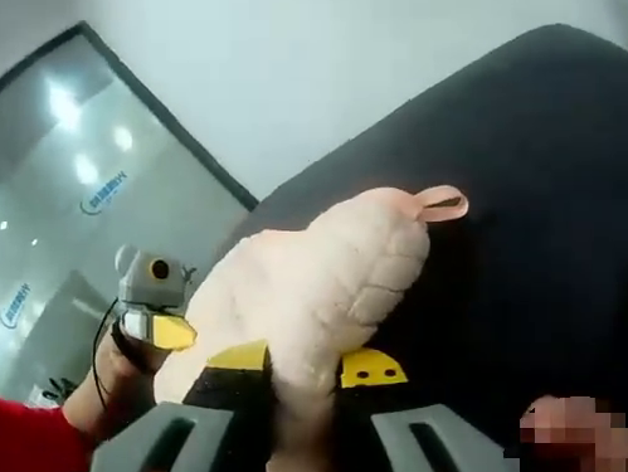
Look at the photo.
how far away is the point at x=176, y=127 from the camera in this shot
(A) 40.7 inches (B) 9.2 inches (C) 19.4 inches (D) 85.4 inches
A
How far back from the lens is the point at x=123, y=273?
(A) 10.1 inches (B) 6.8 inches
A
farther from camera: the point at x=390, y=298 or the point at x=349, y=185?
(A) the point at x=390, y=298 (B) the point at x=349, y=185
B
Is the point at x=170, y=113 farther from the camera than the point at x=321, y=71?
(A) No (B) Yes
B
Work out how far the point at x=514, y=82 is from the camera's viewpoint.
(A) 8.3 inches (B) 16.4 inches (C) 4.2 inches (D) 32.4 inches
A
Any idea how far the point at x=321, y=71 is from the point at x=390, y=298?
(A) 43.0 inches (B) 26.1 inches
B
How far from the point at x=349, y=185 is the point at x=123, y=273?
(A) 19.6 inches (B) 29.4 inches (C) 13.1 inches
C
